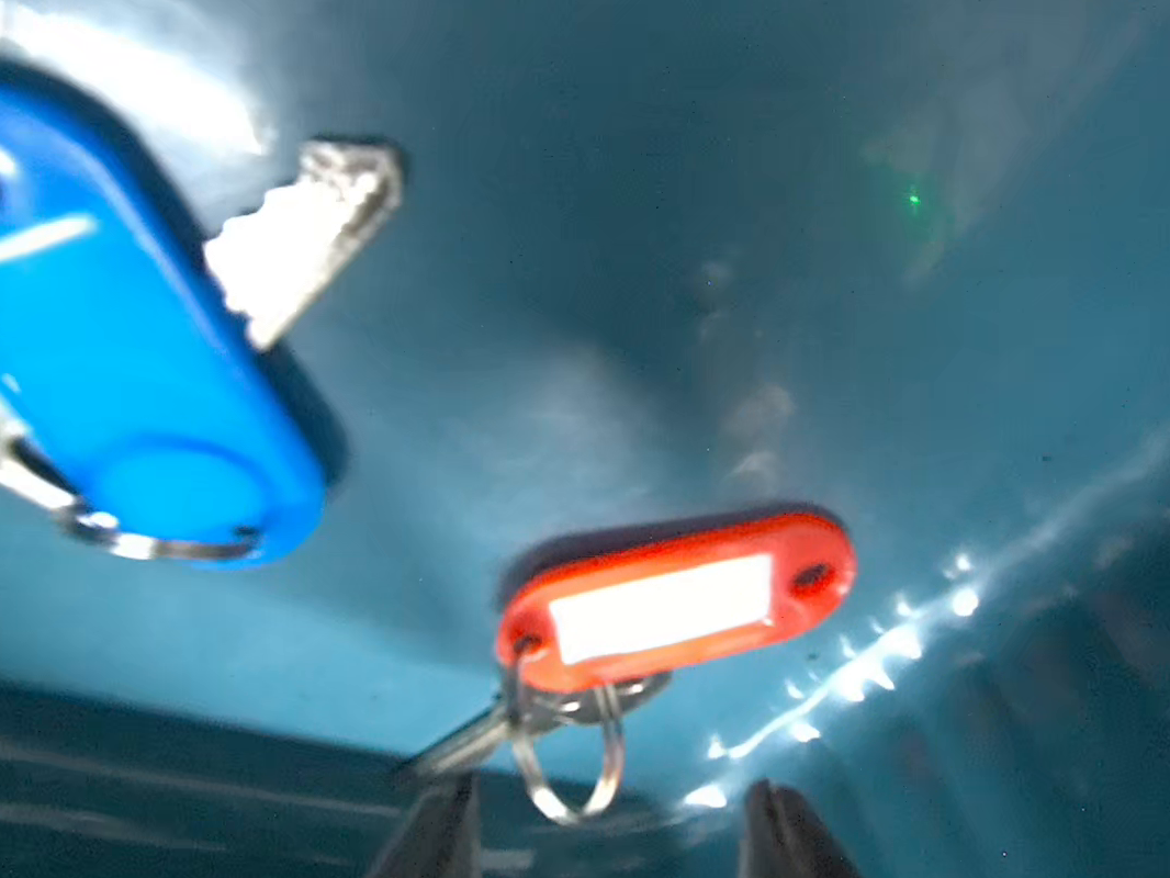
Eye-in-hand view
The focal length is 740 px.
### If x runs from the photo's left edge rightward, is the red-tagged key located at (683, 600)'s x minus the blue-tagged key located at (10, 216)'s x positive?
Yes

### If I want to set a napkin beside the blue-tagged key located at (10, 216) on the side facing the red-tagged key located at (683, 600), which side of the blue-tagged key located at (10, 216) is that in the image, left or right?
Right

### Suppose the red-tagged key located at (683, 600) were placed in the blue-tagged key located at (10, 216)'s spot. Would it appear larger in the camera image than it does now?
Yes

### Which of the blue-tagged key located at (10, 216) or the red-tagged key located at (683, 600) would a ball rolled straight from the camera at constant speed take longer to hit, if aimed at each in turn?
The red-tagged key

